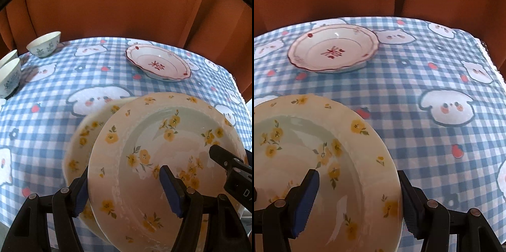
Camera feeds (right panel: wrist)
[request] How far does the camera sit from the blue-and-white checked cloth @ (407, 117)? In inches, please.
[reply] about 8.9 inches
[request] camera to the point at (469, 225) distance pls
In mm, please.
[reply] about 58 millimetres
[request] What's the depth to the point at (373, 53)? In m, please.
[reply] about 0.239 metres
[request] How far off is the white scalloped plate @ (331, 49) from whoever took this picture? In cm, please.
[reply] about 27.9 centimetres
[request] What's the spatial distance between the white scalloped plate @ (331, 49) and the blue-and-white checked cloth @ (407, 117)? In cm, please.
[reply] about 20.5 centimetres
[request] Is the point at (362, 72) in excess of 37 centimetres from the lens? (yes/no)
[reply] no
